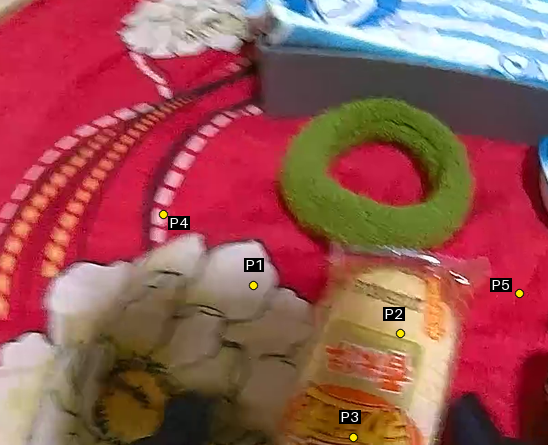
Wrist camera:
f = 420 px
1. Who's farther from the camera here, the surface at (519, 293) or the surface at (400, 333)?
It's the surface at (519, 293).
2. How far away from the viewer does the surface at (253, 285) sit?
It's 14.1 centimeters away.
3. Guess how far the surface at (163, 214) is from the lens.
About 15.7 centimeters from the camera.
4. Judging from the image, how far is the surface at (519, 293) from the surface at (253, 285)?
My estimate is 9.7 centimeters.
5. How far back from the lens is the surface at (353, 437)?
9.1 centimeters, roughly.
